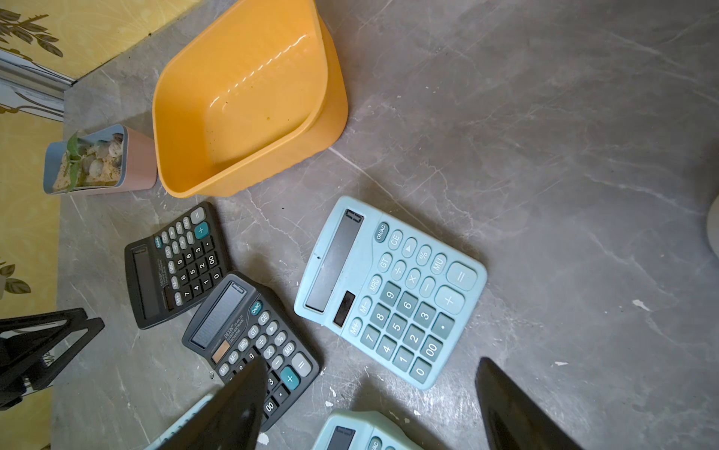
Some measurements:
**Looking from the camera, on which side of the pale blue calculator near 390,288 would you find the boxed black calculator near 240,330, right or left?
[a] left
[b] right**
a

**In image terms, which way, right or left, should the gripper shift to go from the boxed black calculator near 240,330 over to the pale blue calculator near 390,288?
[a] right
[b] left**
a

